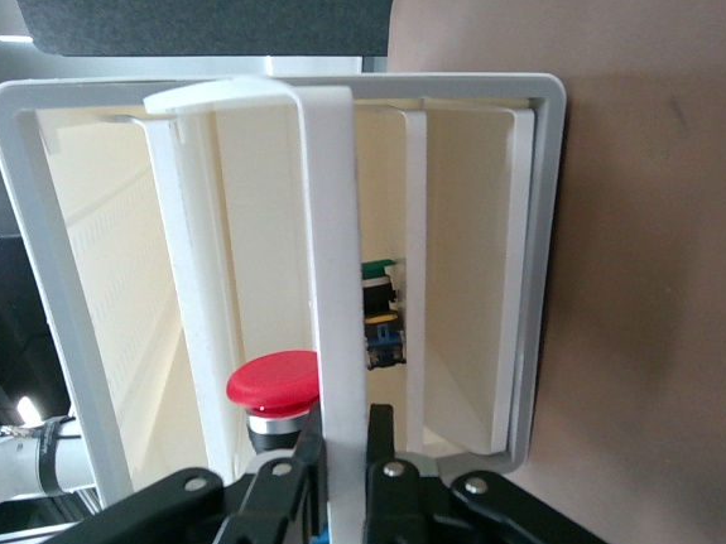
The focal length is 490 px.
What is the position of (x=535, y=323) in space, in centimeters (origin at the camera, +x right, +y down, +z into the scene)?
(11.6, 3.5, 32.4)

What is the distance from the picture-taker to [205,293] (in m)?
0.279

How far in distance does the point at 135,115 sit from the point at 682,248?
269 mm

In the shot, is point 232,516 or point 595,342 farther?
point 595,342

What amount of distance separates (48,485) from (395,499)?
81.0 centimetres

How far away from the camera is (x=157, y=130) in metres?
0.240

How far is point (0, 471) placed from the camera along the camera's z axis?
70.2 centimetres

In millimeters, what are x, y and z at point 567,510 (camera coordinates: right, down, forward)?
(135, 157, 317)

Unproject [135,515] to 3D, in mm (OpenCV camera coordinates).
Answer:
(-46, 49, 101)

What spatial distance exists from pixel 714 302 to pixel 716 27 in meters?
0.108

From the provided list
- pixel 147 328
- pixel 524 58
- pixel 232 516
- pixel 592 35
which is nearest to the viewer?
pixel 232 516

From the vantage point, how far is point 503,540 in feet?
0.324

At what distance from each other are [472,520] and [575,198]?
0.224 metres

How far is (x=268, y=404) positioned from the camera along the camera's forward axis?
0.172 metres

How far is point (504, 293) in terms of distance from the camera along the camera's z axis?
0.321m

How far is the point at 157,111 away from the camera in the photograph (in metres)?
0.233

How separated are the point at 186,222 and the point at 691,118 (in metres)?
0.240

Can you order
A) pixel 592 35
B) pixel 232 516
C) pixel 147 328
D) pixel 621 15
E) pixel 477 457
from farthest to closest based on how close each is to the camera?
pixel 147 328, pixel 477 457, pixel 592 35, pixel 621 15, pixel 232 516

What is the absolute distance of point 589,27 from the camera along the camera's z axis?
0.837ft

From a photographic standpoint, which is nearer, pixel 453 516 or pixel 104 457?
pixel 453 516

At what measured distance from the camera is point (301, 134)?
0.126 m

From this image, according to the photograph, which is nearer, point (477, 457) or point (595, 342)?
point (595, 342)

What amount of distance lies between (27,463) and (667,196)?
842 mm
